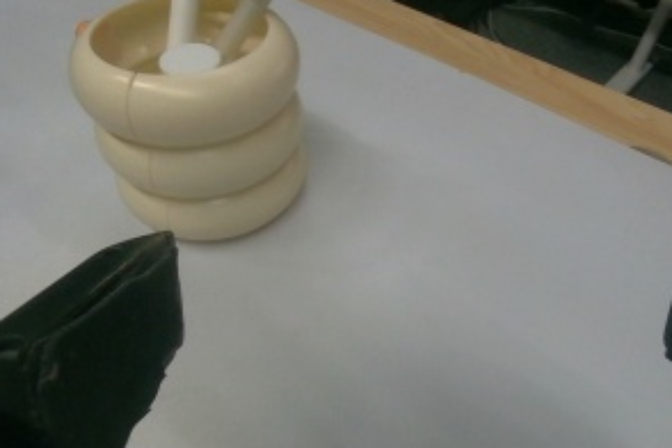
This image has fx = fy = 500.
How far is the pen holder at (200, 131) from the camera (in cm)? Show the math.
Actual span ≈ 9.0 cm
Opposite edges: (97, 123), (301, 110)
Apparent span = sqrt((301 - 97)^2 + (123 - 110)^2) = 204 px
Depth = focal length * actual span / apparent span = 500 * 9.0 / 204 = 22.1 cm
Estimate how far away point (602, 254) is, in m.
0.276
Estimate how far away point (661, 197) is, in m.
0.308
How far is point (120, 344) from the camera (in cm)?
6.8
